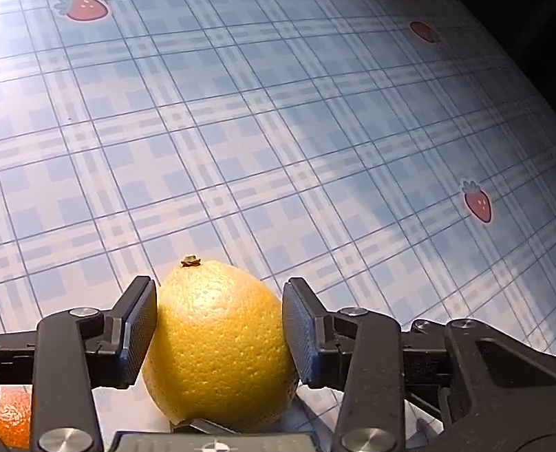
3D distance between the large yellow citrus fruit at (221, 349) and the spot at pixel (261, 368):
12 mm
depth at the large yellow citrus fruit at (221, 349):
133 mm
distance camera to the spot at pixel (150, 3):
275 mm
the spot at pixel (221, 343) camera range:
134 mm
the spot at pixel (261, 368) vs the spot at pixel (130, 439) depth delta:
72 mm
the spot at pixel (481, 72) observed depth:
393 mm
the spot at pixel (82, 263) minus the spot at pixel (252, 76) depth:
-86 mm
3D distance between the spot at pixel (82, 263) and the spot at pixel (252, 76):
145 mm
